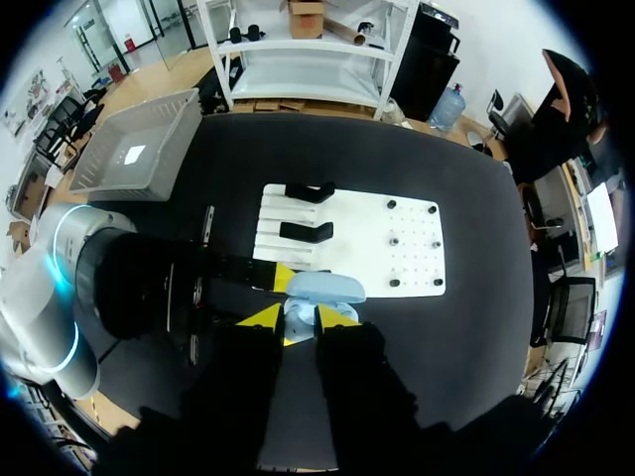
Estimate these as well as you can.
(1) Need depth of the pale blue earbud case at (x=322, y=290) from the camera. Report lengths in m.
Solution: 0.118 m.
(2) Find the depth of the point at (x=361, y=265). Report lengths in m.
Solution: 0.282 m.
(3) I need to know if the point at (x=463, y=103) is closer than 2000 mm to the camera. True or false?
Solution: True.
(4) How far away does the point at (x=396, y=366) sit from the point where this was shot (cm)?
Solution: 23.8 cm.
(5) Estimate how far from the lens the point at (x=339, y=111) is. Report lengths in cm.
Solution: 137.1 cm.
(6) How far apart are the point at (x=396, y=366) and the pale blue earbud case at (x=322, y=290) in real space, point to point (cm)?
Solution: 23.7 cm.
